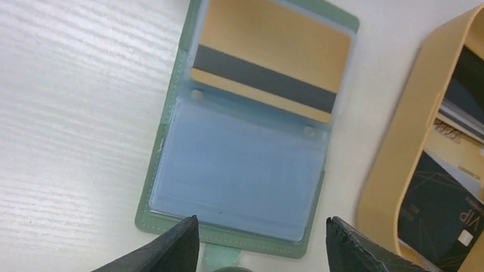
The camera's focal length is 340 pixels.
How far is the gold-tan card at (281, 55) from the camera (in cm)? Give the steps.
Real span ≈ 8.5 cm
Edges: (202, 30), (342, 75)
Span in pixels = √((342 - 202)² + (75 - 30)²) = 147 px
Depth = focal length · real span / span in pixels = 340 · 8.5 / 147 = 19.7 cm
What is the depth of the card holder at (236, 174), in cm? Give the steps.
Real span ≈ 10.1 cm
Edges: (166, 100), (328, 138)
Span in pixels = √((328 - 166)² + (138 - 100)²) = 166 px
Depth = focal length · real span / span in pixels = 340 · 10.1 / 166 = 20.7 cm
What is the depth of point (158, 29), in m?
0.181
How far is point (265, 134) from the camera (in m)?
0.198
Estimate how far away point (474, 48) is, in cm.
24.3
